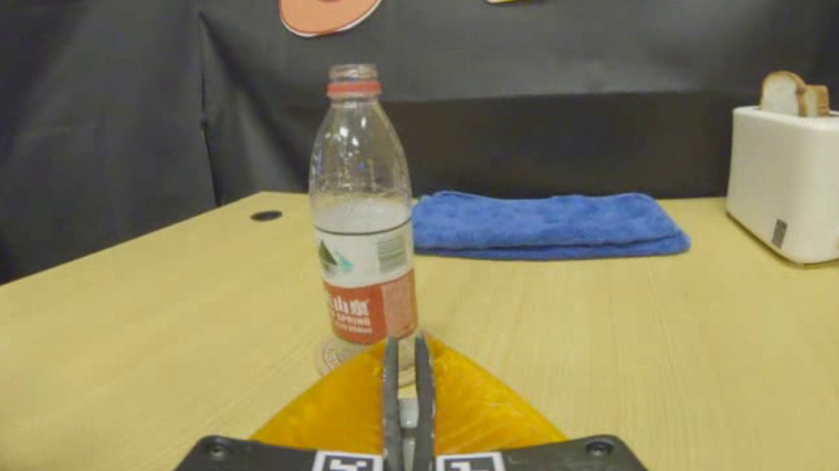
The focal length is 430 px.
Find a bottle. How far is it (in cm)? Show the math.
Pixel: (358, 163)
Opposite edges: (313, 211), (411, 200)
Apparent span = sqrt((411 - 313)**2 + (211 - 200)**2) = 99 px
Actual span ~ 5.9 cm
Distance = focal length * actual span / apparent span = 430 * 5.9 / 99 = 25.6 cm
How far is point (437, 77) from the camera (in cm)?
66.0
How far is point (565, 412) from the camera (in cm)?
20.3
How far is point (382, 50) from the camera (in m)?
0.707
